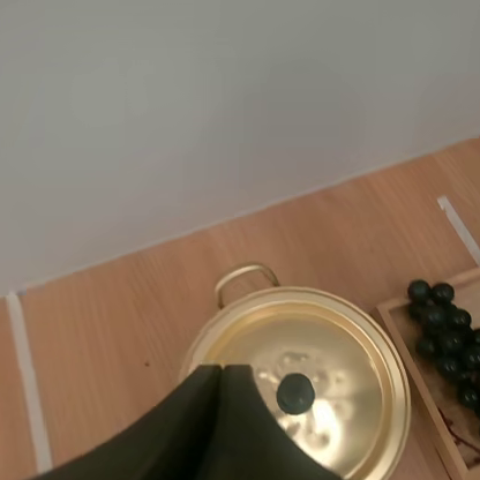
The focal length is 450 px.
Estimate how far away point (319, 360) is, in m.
0.339
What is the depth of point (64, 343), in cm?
42.1
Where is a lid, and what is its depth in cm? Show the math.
Location: (329, 372)
Edges: (218, 304), (406, 431)
Apparent size = √((406 − 218)² + (431 − 304)²) = 227 px
Physical size ≈ 17.0 cm
Distance from the camera = focal length × physical size ÷ apparent size = 450 × 17.0 ÷ 227 = 33.7 cm
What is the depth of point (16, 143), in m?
0.287
